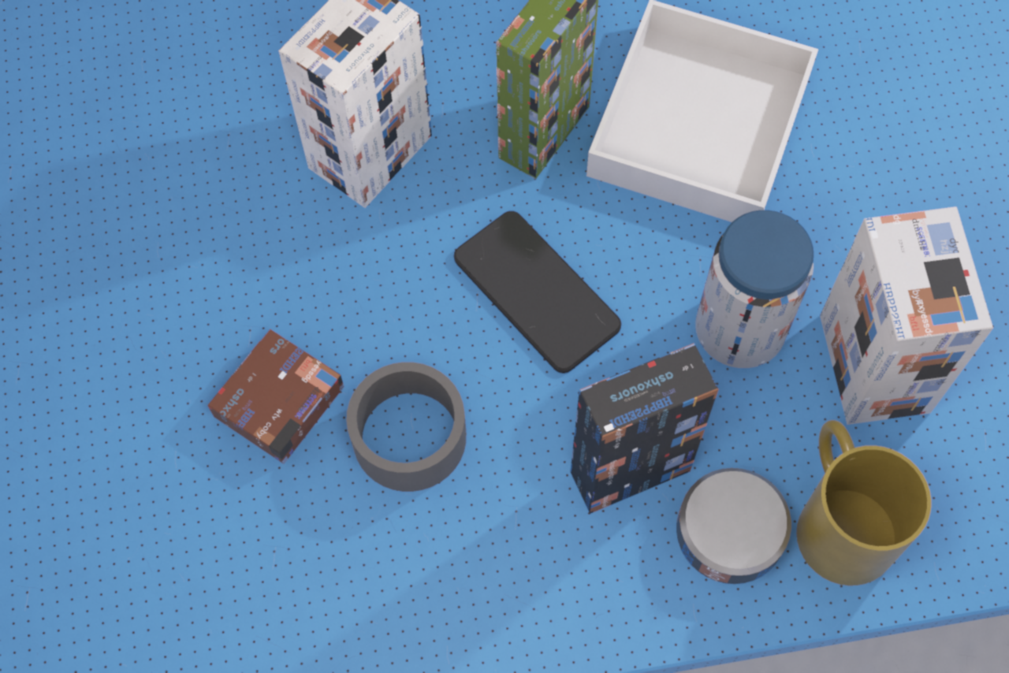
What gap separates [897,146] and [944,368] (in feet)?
0.895

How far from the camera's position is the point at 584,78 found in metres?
1.243

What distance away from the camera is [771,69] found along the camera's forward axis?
1.316m

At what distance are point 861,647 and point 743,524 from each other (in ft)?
3.256

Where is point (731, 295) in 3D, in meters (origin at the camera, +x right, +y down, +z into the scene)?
(0.169, -0.030, 1.094)

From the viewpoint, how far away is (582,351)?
47.30 inches

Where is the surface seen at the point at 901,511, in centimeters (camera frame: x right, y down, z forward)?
(30.2, 13.4, 111.7)

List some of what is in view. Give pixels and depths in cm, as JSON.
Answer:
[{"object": "tray", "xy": [701, 113], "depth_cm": 129.9}, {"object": "can", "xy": [733, 526], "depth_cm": 111.4}]

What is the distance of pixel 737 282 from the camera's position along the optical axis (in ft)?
3.537

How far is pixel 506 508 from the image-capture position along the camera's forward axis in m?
1.157

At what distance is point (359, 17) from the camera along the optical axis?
1130 millimetres

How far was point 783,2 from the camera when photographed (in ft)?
4.426

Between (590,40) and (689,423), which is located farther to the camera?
(590,40)

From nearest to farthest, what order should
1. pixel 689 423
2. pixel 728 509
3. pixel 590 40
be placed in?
pixel 689 423 < pixel 728 509 < pixel 590 40

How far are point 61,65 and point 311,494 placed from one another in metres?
0.476

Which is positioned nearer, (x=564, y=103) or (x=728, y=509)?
(x=728, y=509)

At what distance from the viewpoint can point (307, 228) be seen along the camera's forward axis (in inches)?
49.53

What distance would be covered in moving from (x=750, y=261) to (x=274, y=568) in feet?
1.424
